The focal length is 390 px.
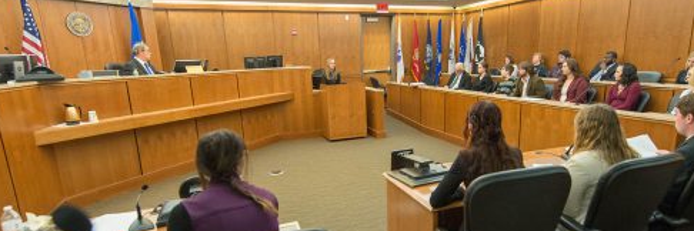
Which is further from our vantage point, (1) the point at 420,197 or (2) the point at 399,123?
(2) the point at 399,123

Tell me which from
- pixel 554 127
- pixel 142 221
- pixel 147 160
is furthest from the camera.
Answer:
pixel 147 160

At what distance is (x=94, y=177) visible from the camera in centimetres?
430

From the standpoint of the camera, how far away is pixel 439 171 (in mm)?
2377

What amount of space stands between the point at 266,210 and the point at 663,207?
2072 mm

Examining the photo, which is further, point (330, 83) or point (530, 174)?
point (330, 83)

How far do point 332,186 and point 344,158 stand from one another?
1.15 m

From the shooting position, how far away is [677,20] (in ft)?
19.3

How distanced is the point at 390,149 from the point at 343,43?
517 centimetres

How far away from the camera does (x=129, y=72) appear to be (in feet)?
17.6

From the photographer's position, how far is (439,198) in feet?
6.08

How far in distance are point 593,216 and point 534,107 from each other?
2.83m

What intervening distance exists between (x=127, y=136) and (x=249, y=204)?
12.5 feet

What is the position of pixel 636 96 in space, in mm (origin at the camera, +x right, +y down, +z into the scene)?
(3371, -225, 4354)

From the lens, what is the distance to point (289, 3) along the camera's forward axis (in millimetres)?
9755

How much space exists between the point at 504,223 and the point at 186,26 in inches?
352

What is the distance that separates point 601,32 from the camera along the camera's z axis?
23.5 ft

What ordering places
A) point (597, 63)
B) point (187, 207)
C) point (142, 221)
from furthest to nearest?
point (597, 63)
point (142, 221)
point (187, 207)

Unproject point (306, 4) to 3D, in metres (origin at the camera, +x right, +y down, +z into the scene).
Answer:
(-0.96, -2.71, 9.91)

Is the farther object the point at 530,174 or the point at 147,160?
the point at 147,160

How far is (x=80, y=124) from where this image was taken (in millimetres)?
3948

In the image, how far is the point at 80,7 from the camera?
6732mm

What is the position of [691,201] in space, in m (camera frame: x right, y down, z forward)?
(1.68, 0.42, 1.78)
